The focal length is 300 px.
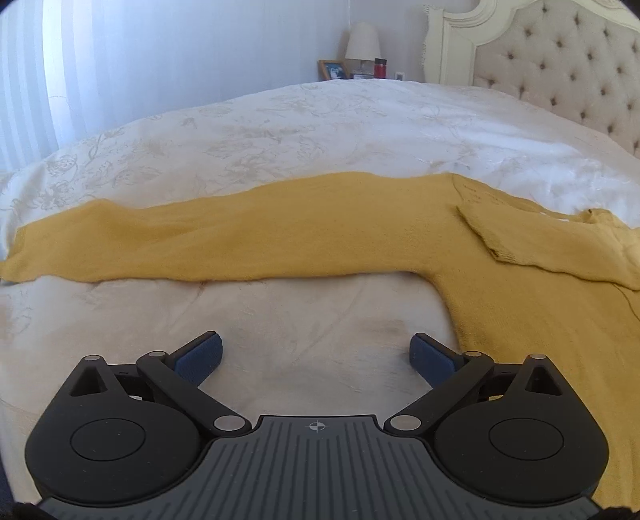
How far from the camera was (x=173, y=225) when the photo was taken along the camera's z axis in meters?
0.211

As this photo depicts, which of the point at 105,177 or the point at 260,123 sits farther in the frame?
the point at 260,123

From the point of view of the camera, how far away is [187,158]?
31.9cm

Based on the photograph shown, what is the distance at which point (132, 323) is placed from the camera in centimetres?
14.4

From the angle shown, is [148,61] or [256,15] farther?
[256,15]

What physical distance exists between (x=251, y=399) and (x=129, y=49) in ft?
4.140

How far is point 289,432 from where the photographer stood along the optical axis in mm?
55

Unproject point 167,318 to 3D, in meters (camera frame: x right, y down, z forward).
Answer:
(-0.082, 0.028, 0.149)

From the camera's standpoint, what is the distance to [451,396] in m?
0.066

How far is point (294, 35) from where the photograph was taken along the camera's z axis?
120.8cm

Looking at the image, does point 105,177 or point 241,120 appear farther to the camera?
point 241,120

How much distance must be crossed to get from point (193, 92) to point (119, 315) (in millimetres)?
1233

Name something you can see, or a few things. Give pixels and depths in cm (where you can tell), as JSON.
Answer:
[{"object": "lamp", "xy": [362, 42], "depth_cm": 126.6}, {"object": "red container", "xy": [380, 68], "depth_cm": 116.7}, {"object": "tufted cream headboard", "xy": [568, 60]}]

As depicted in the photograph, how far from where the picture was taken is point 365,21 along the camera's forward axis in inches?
51.79

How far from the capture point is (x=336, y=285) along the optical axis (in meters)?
0.171

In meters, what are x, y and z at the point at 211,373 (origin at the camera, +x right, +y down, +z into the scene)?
(-0.049, 0.050, 0.127)

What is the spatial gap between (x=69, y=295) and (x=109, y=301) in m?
0.043

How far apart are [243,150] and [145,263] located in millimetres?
212
